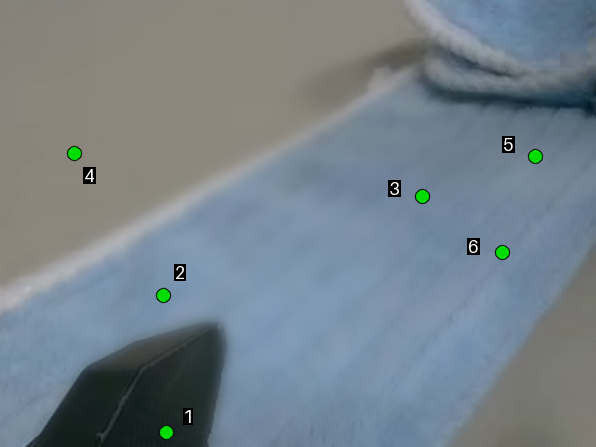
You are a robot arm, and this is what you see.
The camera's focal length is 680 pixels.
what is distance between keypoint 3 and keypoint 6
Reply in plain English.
approx 3.5 centimetres
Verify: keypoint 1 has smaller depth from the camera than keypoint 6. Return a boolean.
True
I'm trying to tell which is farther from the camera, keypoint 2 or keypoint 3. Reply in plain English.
I'd go with keypoint 3.
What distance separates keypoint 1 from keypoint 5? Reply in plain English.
Somewhere around 18.0 centimetres.
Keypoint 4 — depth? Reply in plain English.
24.3 centimetres, roughly.
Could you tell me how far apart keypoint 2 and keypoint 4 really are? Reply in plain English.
Around 8.9 centimetres.
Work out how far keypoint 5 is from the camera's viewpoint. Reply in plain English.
I'd estimate 22.6 centimetres.
